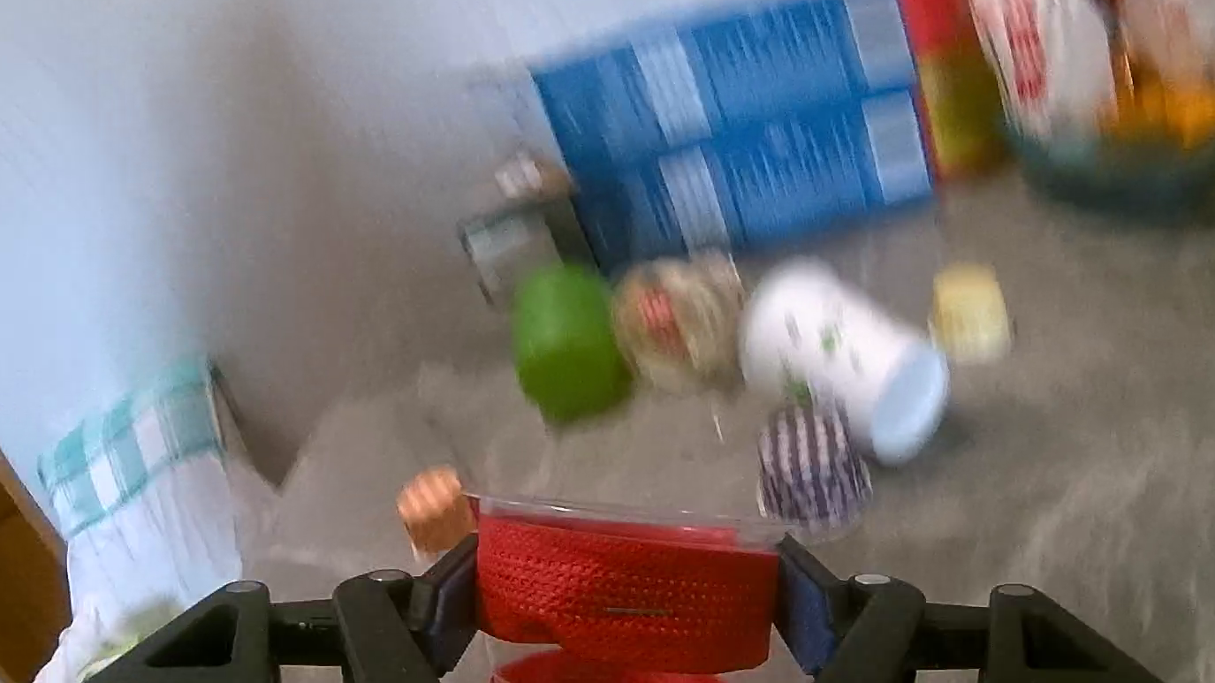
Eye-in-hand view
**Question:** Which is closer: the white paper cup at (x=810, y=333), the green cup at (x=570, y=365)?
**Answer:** white paper cup

